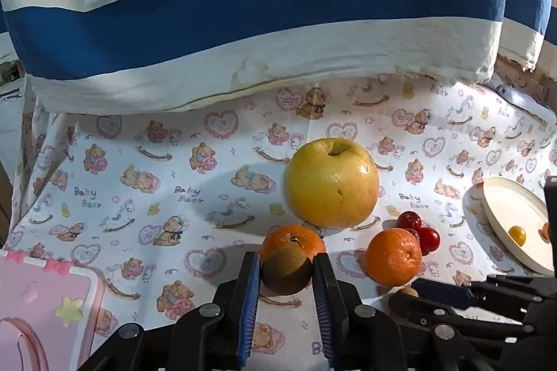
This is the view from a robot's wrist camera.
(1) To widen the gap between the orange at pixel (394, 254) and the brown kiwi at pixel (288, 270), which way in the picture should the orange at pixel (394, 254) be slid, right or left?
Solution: right
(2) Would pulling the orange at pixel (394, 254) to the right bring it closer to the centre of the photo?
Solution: no
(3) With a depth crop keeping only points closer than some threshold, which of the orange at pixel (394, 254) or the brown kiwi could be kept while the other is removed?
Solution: the brown kiwi
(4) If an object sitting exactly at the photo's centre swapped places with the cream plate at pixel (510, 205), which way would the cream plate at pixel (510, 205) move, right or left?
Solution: left
